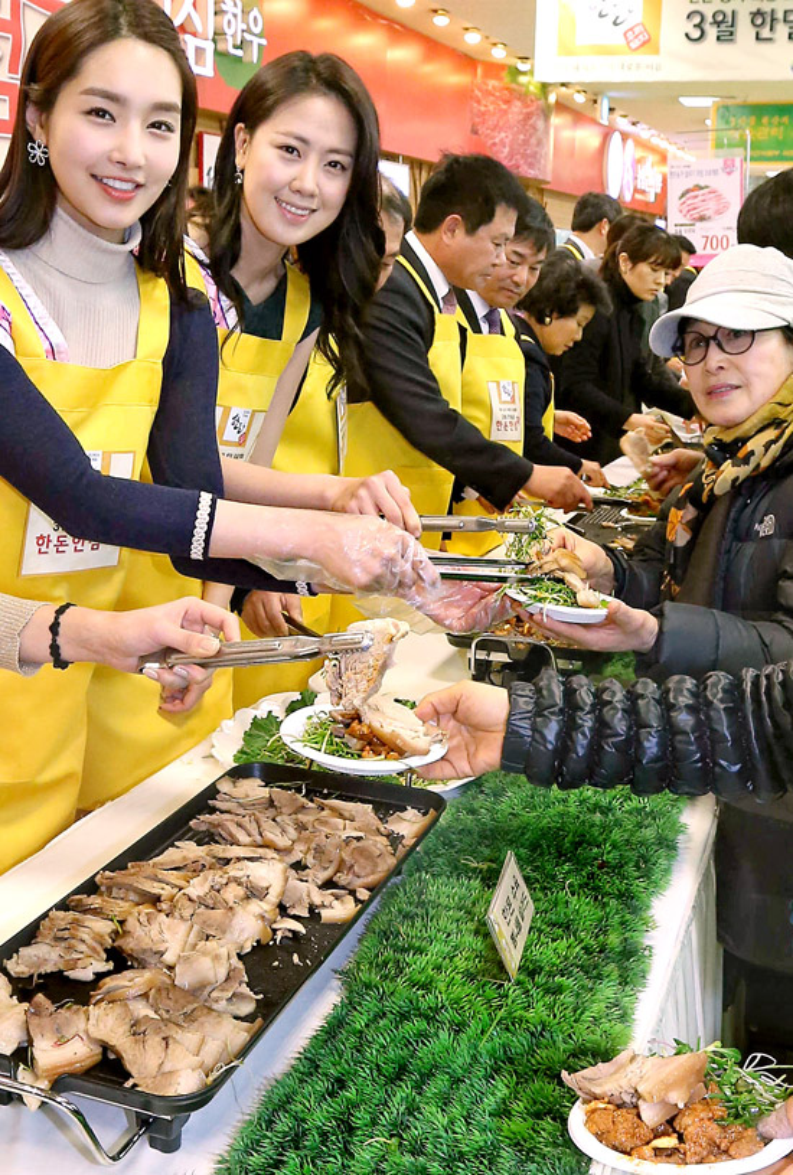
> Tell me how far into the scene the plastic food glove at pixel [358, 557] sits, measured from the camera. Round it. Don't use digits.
one hundred seventy-seven centimetres
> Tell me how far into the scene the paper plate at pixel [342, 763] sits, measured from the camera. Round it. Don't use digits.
one hundred seventy-nine centimetres
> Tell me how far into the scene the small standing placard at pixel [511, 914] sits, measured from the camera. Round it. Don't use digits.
one hundred fifty-eight centimetres
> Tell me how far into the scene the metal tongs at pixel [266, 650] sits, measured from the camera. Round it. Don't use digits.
one hundred fifty-eight centimetres
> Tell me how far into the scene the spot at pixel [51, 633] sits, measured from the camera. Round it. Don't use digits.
one hundred sixty-seven centimetres
